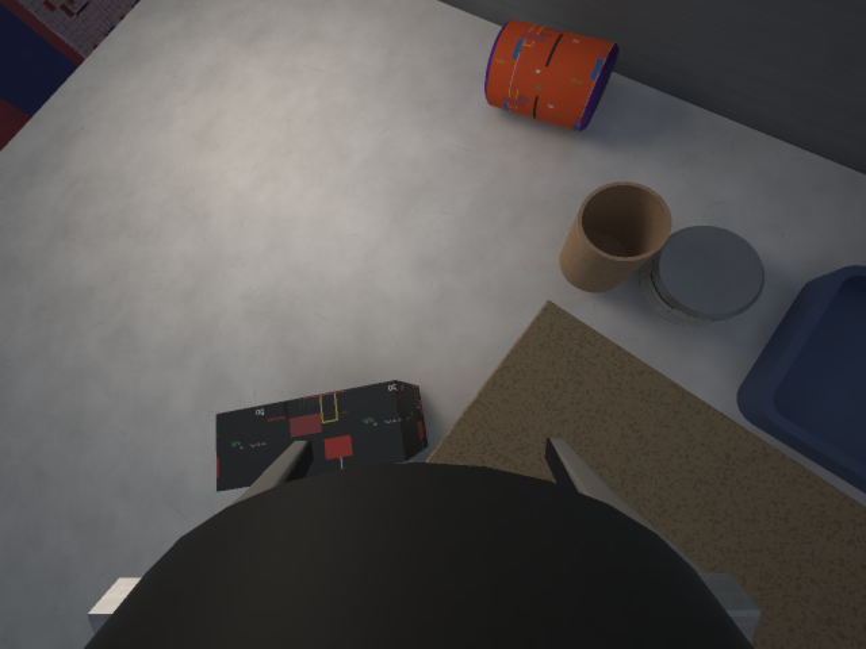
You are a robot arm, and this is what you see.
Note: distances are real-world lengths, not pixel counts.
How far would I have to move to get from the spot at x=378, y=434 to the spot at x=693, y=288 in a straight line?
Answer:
28 cm
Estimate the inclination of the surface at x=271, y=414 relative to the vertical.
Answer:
90 degrees
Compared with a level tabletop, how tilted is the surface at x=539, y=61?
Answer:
31 degrees
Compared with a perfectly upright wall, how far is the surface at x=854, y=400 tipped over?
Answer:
90 degrees
